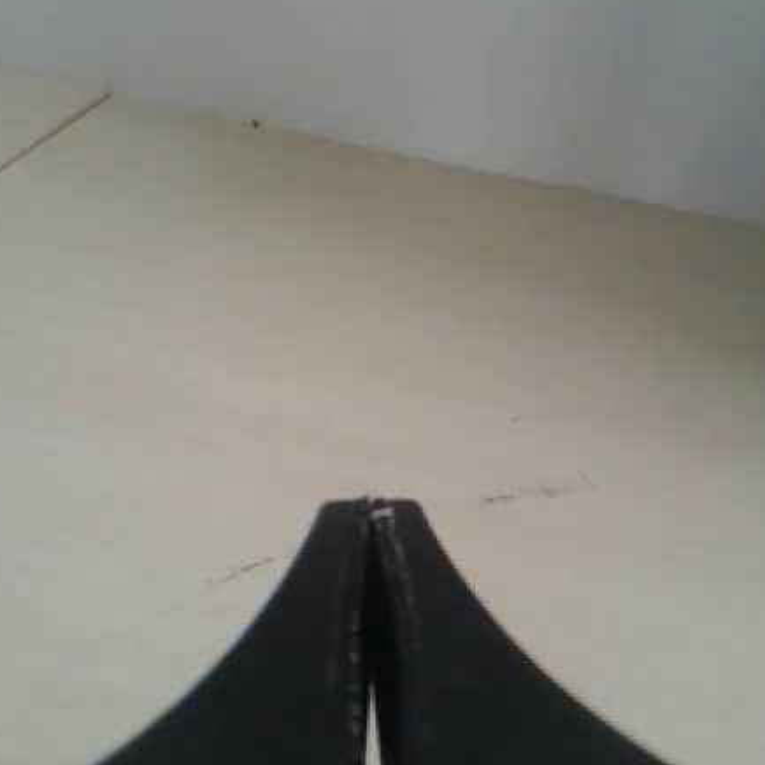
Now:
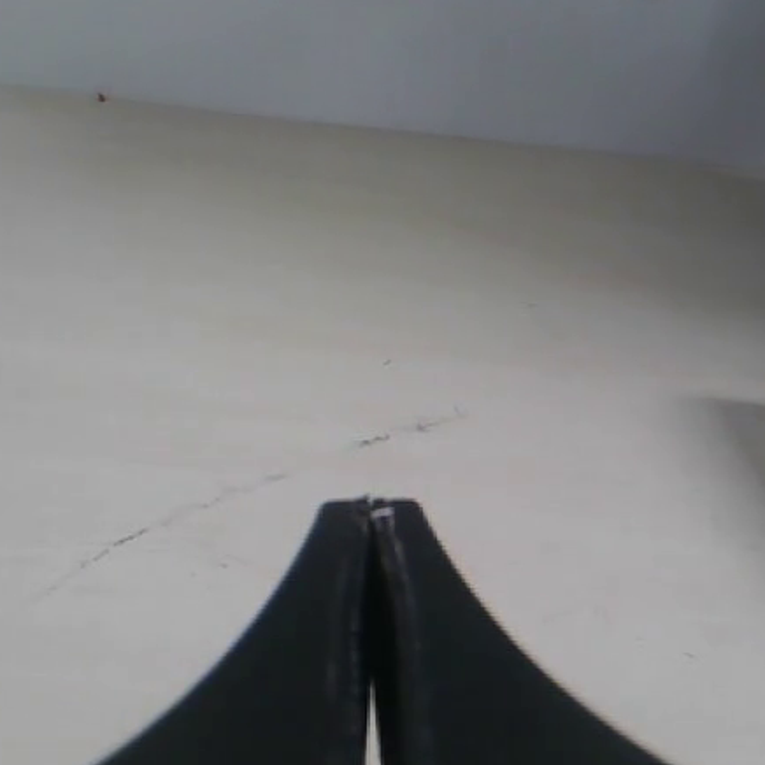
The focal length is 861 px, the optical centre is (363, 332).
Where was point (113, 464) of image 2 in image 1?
[241, 488]
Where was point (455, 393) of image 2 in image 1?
[582, 460]
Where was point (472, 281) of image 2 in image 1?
[606, 344]
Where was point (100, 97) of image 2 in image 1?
[254, 124]
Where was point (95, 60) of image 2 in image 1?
[252, 88]
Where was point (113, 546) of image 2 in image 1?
[237, 571]
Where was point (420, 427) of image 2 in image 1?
[544, 490]
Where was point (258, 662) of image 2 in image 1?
on the gripper
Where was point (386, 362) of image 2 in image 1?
[513, 418]
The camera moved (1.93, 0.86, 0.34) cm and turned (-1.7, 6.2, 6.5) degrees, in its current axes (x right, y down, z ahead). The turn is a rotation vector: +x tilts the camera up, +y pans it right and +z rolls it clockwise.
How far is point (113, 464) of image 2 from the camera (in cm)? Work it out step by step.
Same point in image 1: (241, 488)
Lens distortion: small
With the camera's turn undone = (241, 488) rotated by (1.7, -6.2, -6.5) degrees = (163, 483)
Shift in x = 163 - 113 = 50 px
Pixels from centre = 163 - 363 = -200 px
Depth = (focal length · move right - pixels from centre · move ahead) / shift = (861 · 1.93 - (-200) · 0.34) / 50 = (1661.73 - (-68)) / 50 = 1729.73 / 50 = 34.6 cm
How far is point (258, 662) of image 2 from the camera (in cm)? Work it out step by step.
Same point in image 1: it moves with the camera, so can't triangulate
Depth by eye ≈ 7.7 cm
